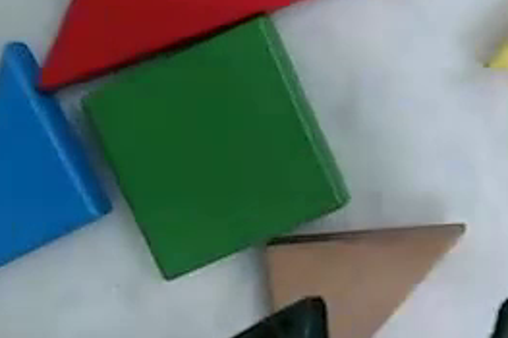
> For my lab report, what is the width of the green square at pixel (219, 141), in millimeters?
37
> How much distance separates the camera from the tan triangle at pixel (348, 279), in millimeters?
156
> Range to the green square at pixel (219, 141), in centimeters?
15.3
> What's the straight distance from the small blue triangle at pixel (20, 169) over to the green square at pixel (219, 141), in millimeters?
36
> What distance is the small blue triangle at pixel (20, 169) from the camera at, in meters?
0.155
